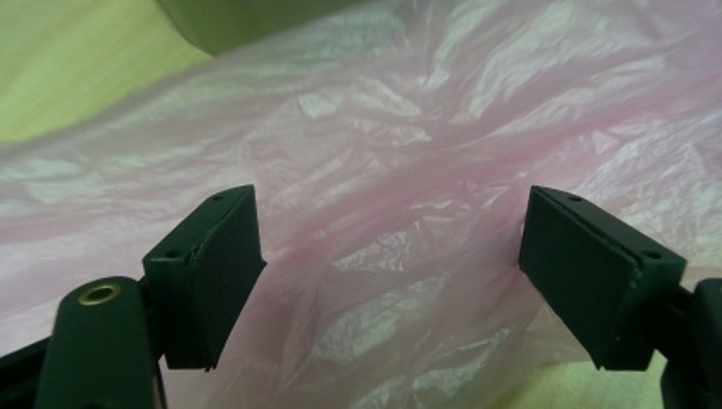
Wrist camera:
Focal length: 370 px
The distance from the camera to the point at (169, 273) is 6.5 cm.
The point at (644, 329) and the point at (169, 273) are 8.8 cm apart.
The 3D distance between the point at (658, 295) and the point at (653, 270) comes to 0.6 cm.
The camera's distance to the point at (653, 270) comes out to 6.5 cm.
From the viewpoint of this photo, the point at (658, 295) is 6.7 cm away.
